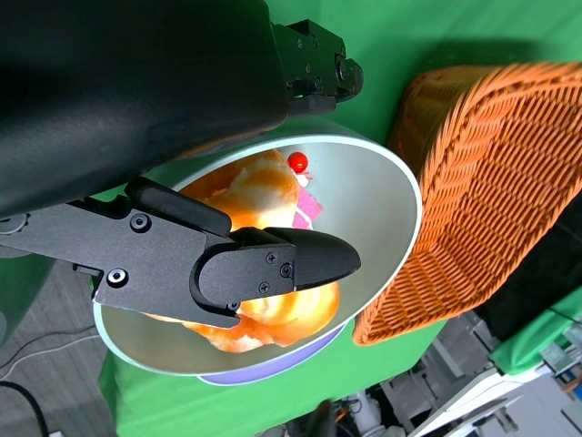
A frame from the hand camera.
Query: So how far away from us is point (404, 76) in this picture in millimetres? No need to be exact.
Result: 262 millimeters.
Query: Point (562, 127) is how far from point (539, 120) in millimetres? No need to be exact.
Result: 18 millimeters.
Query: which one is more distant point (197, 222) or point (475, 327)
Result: Point (475, 327).
